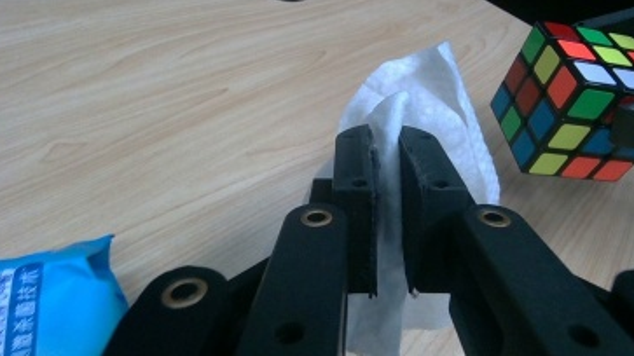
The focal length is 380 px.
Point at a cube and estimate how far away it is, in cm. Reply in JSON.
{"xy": [578, 103], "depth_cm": 15.9}
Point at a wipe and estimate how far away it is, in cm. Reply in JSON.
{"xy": [432, 103], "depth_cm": 11.9}
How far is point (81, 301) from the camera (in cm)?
10.6
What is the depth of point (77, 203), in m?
0.184
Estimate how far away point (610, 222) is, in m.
0.259
